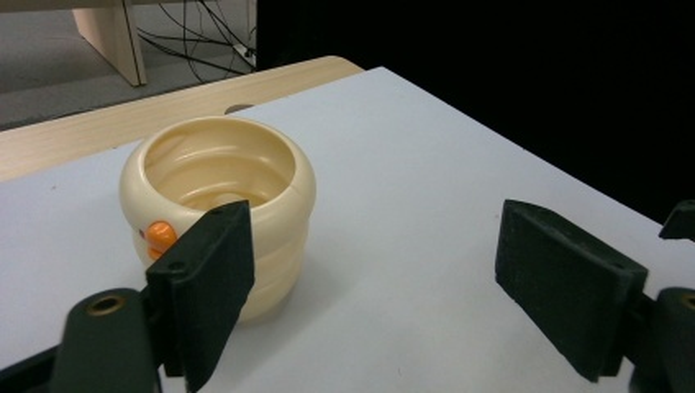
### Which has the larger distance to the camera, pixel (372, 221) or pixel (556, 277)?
It would be pixel (372, 221).

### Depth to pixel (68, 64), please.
It's about 64.8 inches away.

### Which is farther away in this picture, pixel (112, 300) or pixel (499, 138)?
Pixel (499, 138).

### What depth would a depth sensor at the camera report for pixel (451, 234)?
Maybe 13.1 inches.

